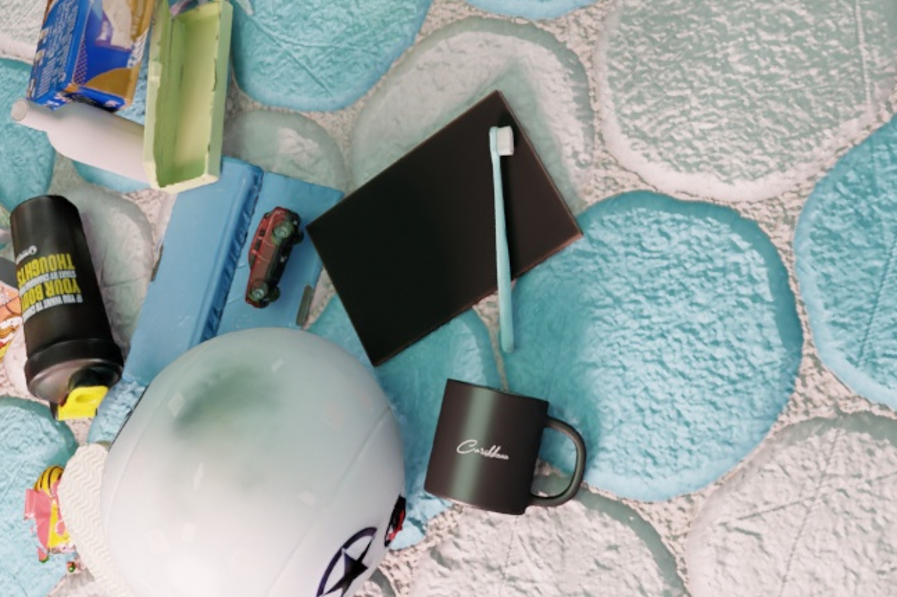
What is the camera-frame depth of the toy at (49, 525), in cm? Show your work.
Opposite edges: (57, 465), (71, 572)
True size parallel to the image plane ~ 10.5 cm
Size in the image = sqrt((71 - 57)**2 + (572 - 465)**2) = 108 px
Focal length ~ 1270 px
Depth = focal length * true size / size in the image = 1270 * 10.5 / 108 = 123.5 cm
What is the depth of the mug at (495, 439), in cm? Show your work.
Opposite edges: (434, 437), (584, 471)
True size parallel to the image plane ~ 11.6 cm
Size in the image = sqrt((584 - 434)**2 + (471 - 437)**2) = 154 px
Depth = focal length * true size / size in the image = 1270 * 11.6 / 154 = 95.7 cm
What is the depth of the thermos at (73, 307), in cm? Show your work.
Opposite edges: (56, 195), (79, 419)
True size parallel to the image plane ~ 22.1 cm
Size in the image = sqrt((79 - 56)**2 + (419 - 195)**2) = 225 px
Depth = focal length * true size / size in the image = 1270 * 22.1 / 225 = 124.7 cm
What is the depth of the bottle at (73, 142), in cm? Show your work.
Opposite edges: (11, 110), (143, 153)
True size parallel to the image plane ~ 12.9 cm
Size in the image = sqrt((143 - 11)**2 + (153 - 110)**2) = 139 px
Depth = focal length * true size / size in the image = 1270 * 12.9 / 139 = 117.9 cm
